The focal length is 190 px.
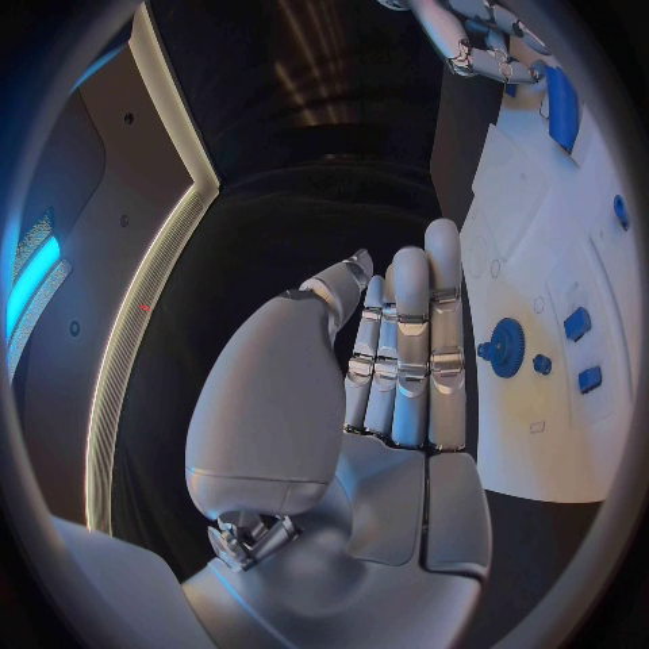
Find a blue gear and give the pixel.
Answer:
(509, 346)

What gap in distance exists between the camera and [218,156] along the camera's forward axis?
3.928 ft

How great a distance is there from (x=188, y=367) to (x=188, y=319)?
8.34 inches

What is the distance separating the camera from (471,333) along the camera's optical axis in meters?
0.262

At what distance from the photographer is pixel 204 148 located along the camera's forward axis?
1152 millimetres

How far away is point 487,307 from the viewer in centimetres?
21.1

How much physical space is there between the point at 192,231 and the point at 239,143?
692 mm

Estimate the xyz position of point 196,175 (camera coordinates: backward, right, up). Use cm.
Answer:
(-113.1, -110.7, 103.5)

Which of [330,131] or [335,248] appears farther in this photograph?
[330,131]

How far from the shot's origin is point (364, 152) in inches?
38.53

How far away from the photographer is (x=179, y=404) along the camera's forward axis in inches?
26.00

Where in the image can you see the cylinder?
(563, 104)

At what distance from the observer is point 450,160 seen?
33.5 cm

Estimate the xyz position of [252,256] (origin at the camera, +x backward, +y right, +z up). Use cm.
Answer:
(-81.2, -35.3, 26.6)

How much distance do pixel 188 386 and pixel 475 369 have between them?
0.993 metres

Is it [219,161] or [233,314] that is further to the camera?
[219,161]

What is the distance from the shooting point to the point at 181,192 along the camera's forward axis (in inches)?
40.99

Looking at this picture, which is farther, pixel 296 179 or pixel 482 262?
pixel 296 179

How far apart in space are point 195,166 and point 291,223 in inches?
48.48
